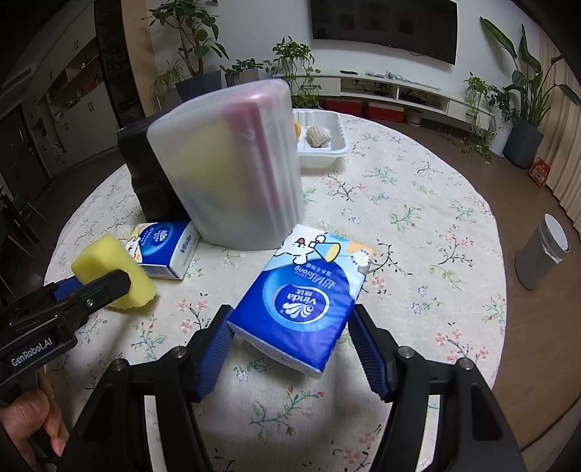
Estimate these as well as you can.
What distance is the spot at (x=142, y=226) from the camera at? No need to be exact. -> 19cm
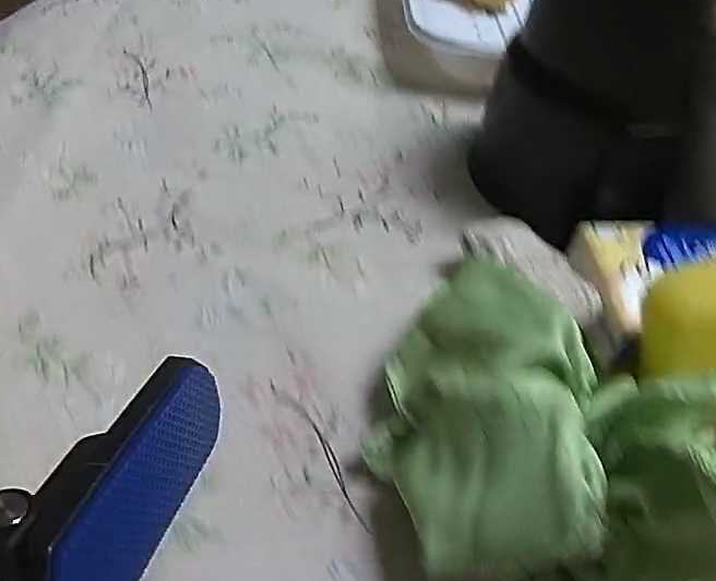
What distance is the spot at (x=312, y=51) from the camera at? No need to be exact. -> 34cm
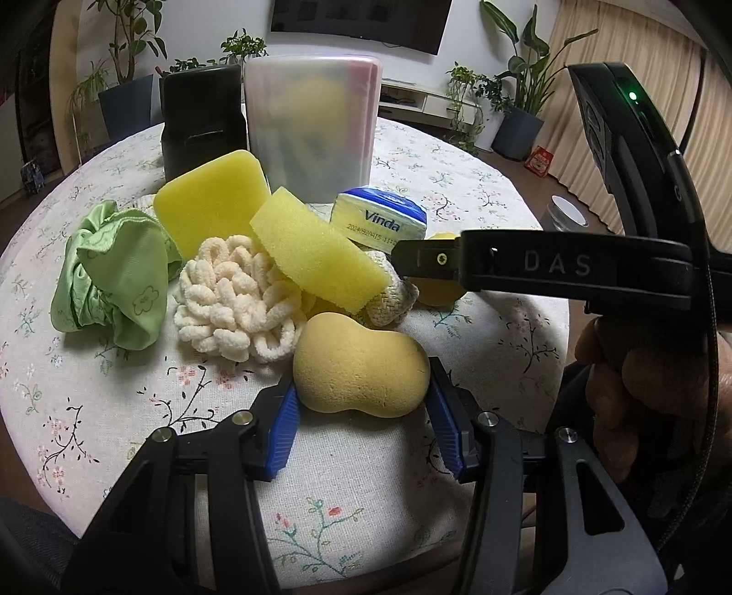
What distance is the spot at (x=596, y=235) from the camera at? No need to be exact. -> 6cm
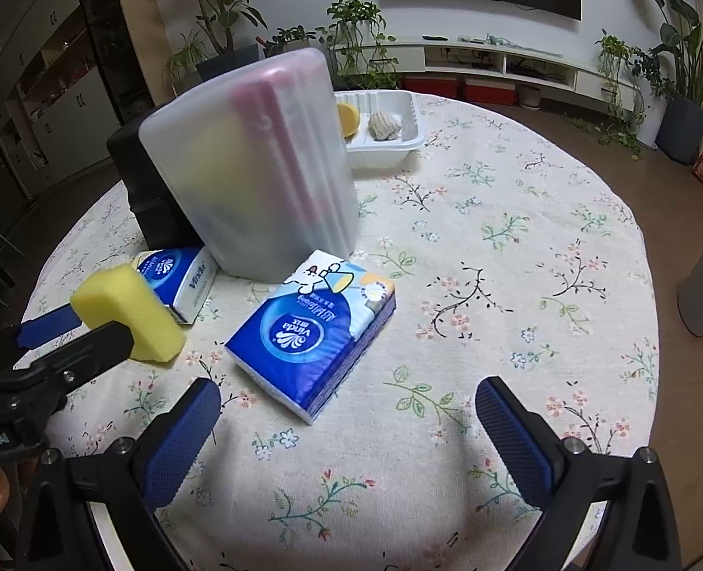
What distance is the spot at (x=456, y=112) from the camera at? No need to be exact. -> 36cm
